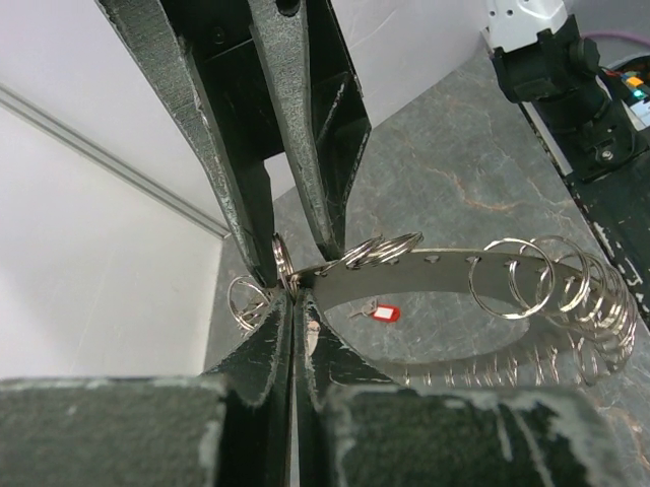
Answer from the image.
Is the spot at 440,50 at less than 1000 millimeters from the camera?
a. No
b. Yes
b. Yes
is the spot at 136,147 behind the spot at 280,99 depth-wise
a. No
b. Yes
b. Yes
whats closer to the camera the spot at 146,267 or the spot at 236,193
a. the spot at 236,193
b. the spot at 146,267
a. the spot at 236,193
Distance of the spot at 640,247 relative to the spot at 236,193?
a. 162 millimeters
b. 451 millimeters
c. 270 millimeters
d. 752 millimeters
b. 451 millimeters
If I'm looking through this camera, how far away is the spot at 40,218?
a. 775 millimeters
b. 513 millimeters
a. 775 millimeters
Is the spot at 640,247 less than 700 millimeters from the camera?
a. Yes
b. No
a. Yes
